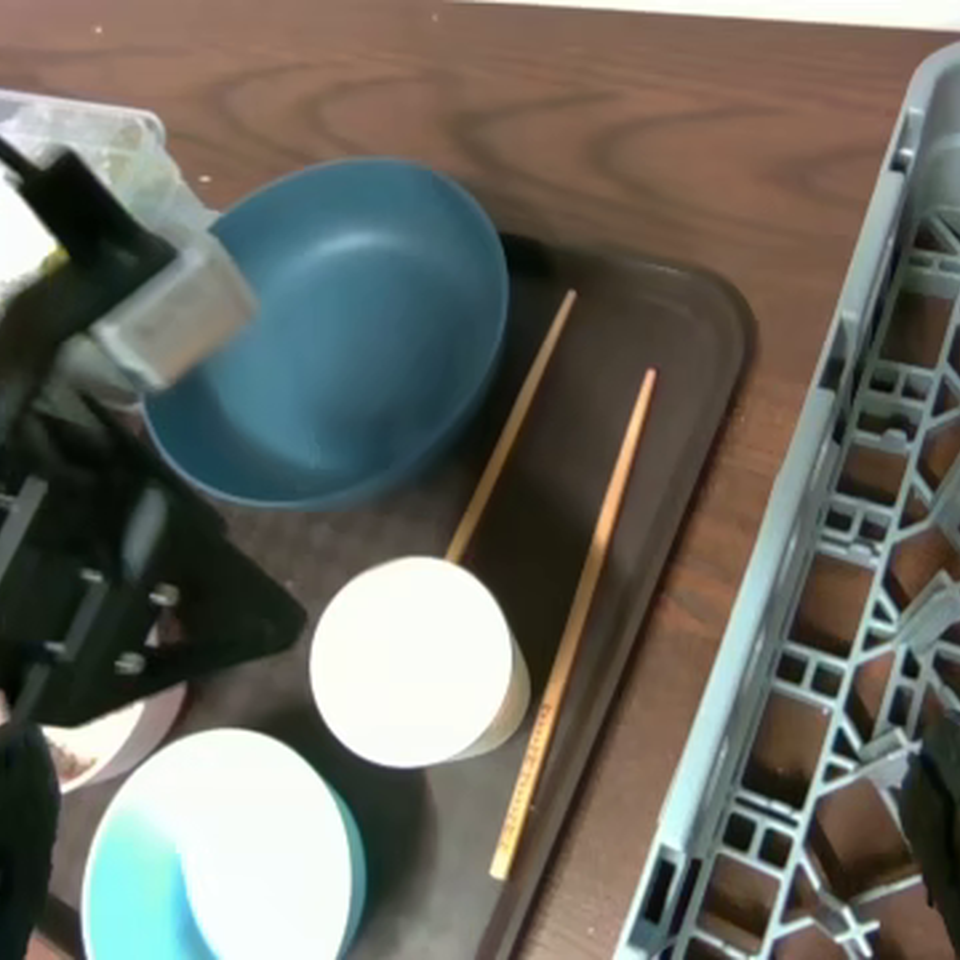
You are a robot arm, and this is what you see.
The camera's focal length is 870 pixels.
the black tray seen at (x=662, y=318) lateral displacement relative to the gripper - Right by 9.6 centimeters.
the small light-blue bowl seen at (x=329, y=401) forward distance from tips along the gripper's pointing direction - 37.4 centimeters.
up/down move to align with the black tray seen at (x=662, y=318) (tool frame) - Down by 3.7 centimeters.
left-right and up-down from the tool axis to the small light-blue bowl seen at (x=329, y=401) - Left by 7.7 centimeters, then down by 8.8 centimeters.
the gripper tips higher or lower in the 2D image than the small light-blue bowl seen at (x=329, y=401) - Lower.
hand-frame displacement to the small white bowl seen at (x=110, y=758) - Left by 16.4 centimeters, then down by 20.9 centimeters, then forward by 23.0 centimeters.
